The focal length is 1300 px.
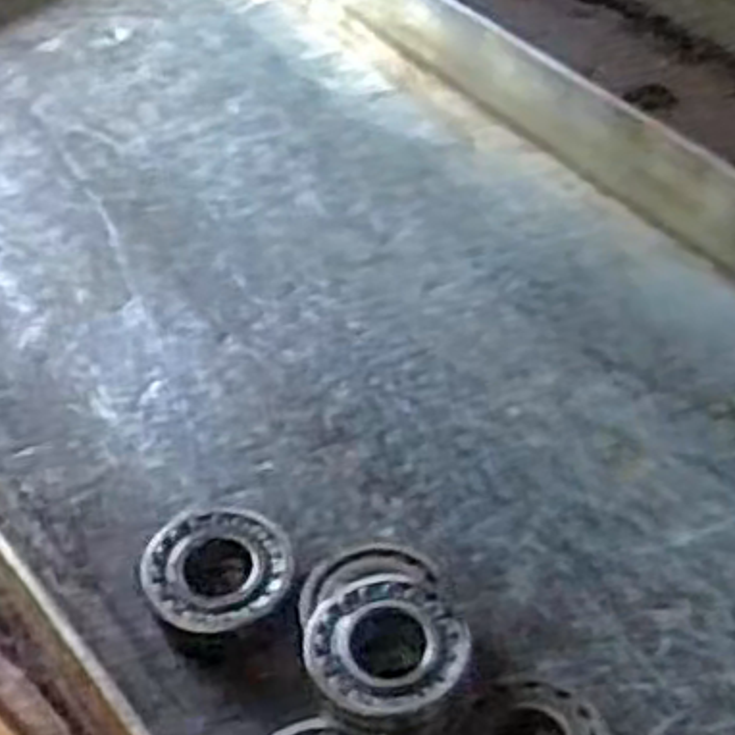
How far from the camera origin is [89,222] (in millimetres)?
1306

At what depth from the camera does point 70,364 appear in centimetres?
116.9

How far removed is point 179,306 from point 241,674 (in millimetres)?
401

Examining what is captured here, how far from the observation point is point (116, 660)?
3.136 feet

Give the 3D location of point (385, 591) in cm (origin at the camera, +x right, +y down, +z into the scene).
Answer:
(1.3, 15.9, 90.9)

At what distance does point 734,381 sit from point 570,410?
140 mm

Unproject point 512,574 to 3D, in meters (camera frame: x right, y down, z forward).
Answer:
(0.113, 0.161, 0.993)

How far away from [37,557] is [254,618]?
19.7cm

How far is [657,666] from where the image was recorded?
3.049 ft

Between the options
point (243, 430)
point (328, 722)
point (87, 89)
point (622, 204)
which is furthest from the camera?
point (87, 89)

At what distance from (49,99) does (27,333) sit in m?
0.34

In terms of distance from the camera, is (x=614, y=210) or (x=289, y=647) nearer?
(x=289, y=647)

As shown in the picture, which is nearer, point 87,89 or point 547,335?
point 547,335

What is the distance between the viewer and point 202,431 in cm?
110.4

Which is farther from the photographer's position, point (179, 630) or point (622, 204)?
point (622, 204)

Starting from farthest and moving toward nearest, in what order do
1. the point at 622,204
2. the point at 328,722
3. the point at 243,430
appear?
the point at 622,204 → the point at 243,430 → the point at 328,722

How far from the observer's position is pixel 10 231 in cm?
129.9

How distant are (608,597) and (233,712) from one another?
293 mm

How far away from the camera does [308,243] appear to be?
1259mm

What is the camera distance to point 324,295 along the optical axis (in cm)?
120.9

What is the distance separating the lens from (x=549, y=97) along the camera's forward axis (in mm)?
1302

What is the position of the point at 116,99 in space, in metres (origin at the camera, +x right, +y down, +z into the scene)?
(-0.266, -0.284, 1.430)

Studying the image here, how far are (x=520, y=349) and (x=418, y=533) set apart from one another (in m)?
0.21
